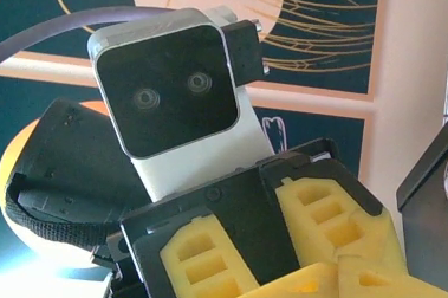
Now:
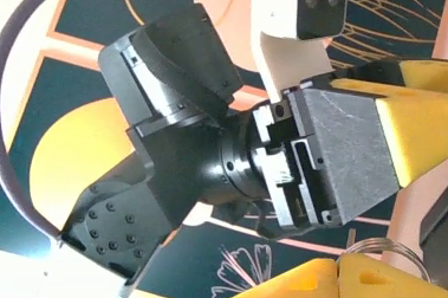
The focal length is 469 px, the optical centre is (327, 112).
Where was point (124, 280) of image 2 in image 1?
moved
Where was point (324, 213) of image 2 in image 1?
moved
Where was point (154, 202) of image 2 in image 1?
moved
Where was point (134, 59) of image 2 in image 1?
moved
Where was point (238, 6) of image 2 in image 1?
out of view
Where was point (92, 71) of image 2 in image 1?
[39, 82]
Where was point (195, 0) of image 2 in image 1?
out of view
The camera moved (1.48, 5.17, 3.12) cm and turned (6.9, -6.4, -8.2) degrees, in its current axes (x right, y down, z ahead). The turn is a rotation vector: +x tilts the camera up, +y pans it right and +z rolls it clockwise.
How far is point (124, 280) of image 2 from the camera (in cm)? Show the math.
In image 1: it moved, so can't triangulate
Estimated depth ≈ 29.9 cm
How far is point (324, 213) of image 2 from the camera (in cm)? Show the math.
In image 1: it moved, so can't triangulate
Estimated depth ≈ 20.9 cm
